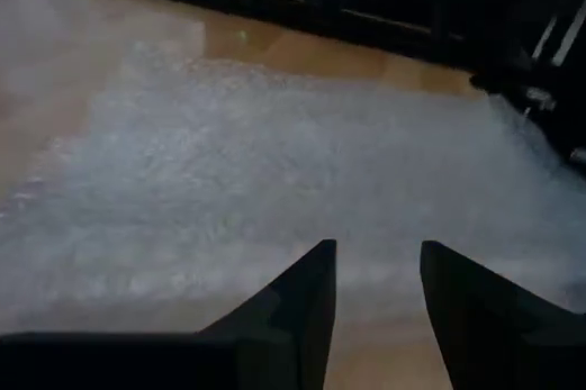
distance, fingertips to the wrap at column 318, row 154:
0.17 m
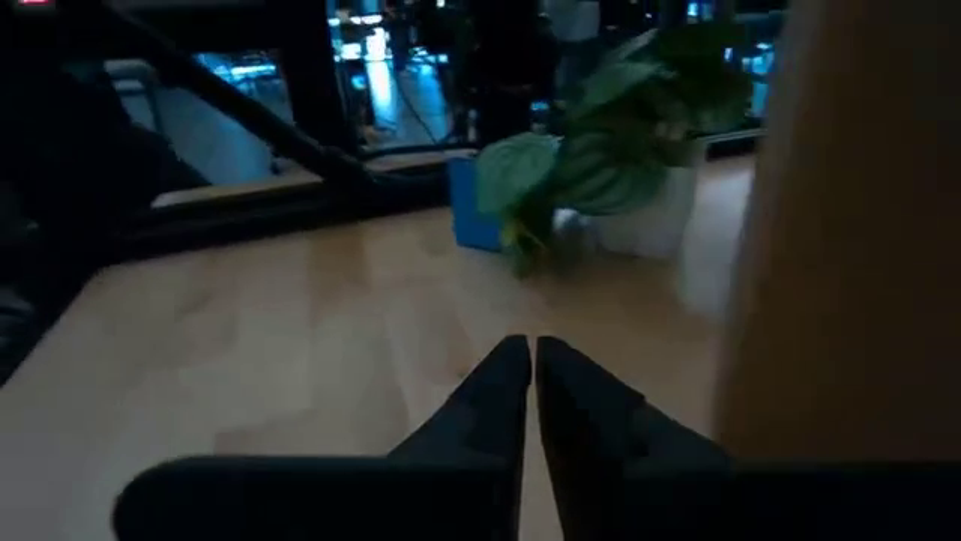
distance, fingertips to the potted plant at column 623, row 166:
0.23 m
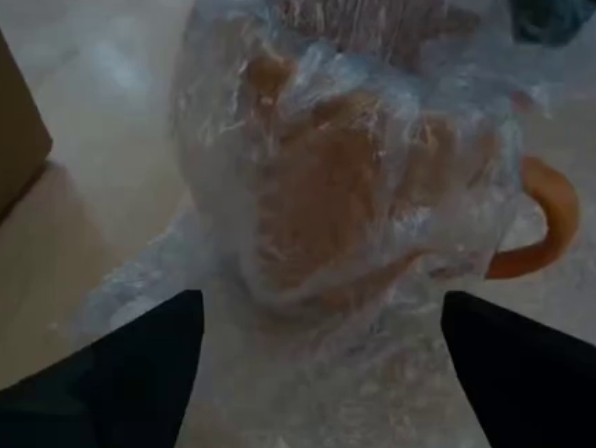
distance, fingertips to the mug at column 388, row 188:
0.04 m
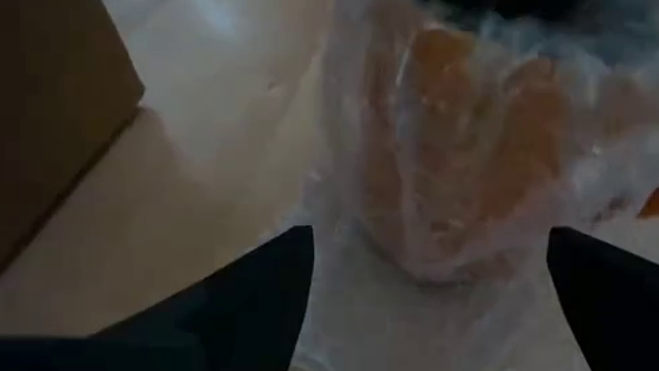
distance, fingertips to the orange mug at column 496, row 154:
0.03 m
